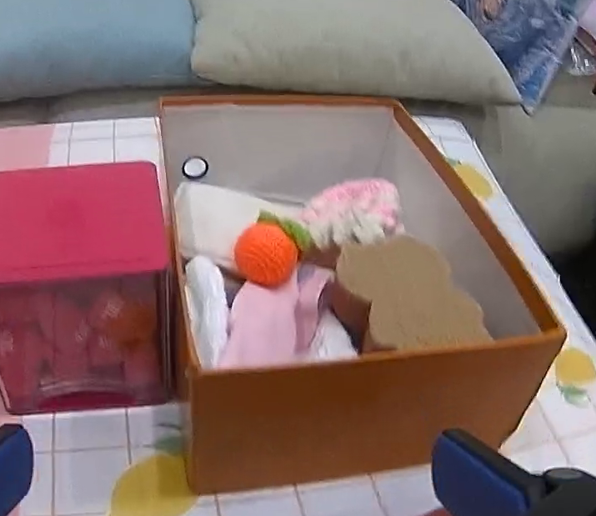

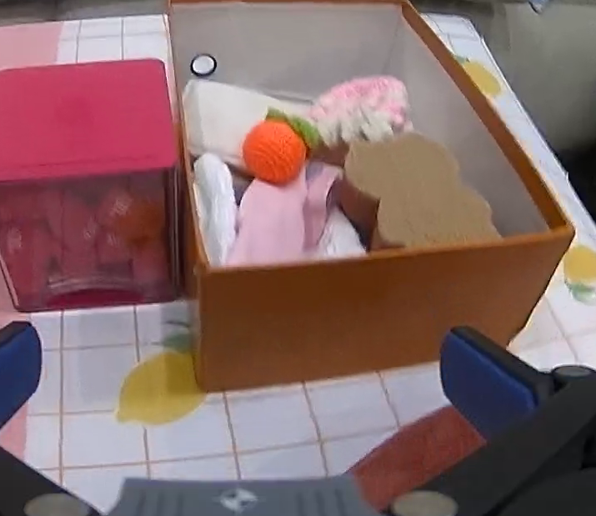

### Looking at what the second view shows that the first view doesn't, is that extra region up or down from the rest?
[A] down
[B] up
A

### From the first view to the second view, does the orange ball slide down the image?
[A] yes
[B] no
B

